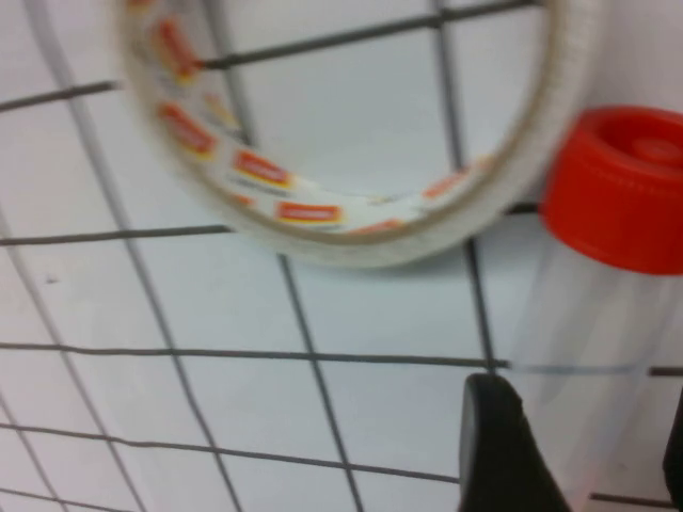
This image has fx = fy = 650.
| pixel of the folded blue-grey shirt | No folded blue-grey shirt in view. |
| the red cap compared to the spot at [189, 298], nearer | red cap |
